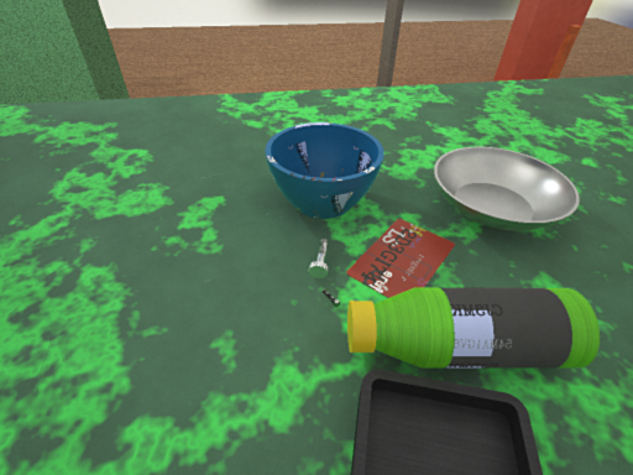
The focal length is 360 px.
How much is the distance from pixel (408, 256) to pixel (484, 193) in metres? 0.118
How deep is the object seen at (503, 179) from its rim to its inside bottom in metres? 0.026
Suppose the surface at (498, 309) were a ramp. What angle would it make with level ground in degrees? 11
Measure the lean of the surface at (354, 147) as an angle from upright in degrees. 15
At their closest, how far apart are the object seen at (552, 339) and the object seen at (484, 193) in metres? 0.064
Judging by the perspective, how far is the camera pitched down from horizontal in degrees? 42
